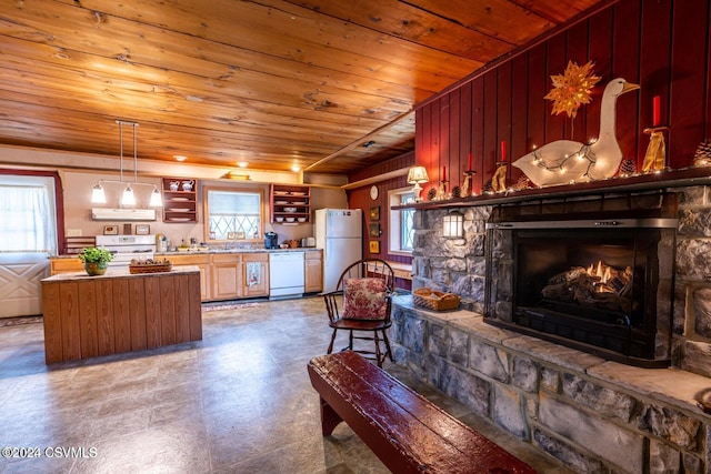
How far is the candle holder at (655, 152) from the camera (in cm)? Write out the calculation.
Endpoints: (655, 127), (653, 172)
True size: about 21.1 cm
Apparent size = sqrt((655 - 653)^2 + (172 - 127)^2) = 45 px
Focal length: about 330 px
Depth = focal length * true size / apparent size = 330 * 21.1 / 45 = 154.7 cm
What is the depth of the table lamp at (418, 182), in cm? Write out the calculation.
Endpoints: (418, 165), (418, 200)
True size: about 31.6 cm
Apparent size = 200 - 165 = 35 px
Depth = focal length * true size / apparent size = 330 * 31.6 / 35 = 297.9 cm
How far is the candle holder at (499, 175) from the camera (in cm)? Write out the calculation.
Endpoints: (500, 162), (498, 192)
True size: about 21.1 cm
Apparent size = sqrt((500 - 498)^2 + (192 - 162)^2) = 30 px
Depth = focal length * true size / apparent size = 330 * 21.1 / 30 = 232.1 cm
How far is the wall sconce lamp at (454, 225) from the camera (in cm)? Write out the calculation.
Endpoints: (453, 211), (453, 239)
True size: about 23.0 cm
Apparent size = 239 - 211 = 28 px
Depth = focal length * true size / apparent size = 330 * 23.0 / 28 = 271.1 cm
